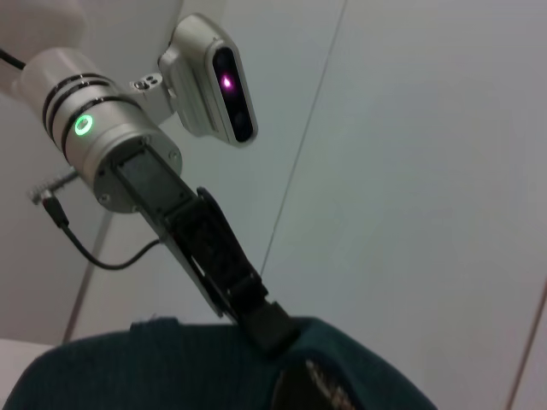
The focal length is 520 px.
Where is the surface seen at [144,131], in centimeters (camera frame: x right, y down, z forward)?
(-7.2, -4.0, 27.6)

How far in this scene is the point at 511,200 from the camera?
387 mm

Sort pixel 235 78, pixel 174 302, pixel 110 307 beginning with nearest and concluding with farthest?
1. pixel 235 78
2. pixel 174 302
3. pixel 110 307

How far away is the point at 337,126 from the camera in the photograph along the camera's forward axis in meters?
0.57

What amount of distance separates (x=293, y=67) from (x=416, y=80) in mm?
227

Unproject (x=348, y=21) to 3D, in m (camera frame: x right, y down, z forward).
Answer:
(0.080, -0.215, 0.604)

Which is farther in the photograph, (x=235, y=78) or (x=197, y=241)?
(x=235, y=78)

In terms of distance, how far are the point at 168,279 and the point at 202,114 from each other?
53.0cm

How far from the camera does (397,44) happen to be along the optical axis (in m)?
0.52

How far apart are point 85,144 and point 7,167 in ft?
3.34

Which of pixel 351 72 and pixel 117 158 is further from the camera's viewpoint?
pixel 351 72

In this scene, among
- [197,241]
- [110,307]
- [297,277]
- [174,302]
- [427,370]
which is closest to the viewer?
[197,241]

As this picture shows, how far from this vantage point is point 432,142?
0.46 metres

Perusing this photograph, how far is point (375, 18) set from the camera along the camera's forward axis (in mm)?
564

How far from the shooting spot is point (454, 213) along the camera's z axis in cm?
42.3

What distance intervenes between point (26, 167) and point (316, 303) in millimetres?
915

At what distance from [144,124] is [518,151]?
0.28m

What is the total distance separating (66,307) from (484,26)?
1.14 m

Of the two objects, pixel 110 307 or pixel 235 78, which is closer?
pixel 235 78

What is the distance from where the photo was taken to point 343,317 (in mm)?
493

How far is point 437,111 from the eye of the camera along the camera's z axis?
46.2 cm

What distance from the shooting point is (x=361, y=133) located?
536 millimetres

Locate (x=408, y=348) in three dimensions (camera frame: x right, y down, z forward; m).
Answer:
(0.106, 0.117, 0.427)
